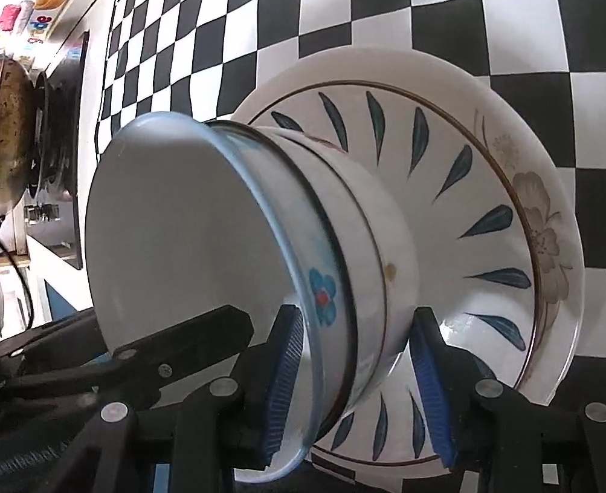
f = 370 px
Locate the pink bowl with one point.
no pink bowl visible

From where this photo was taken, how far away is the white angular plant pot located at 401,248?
not in view

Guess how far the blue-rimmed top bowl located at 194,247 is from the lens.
144 millimetres

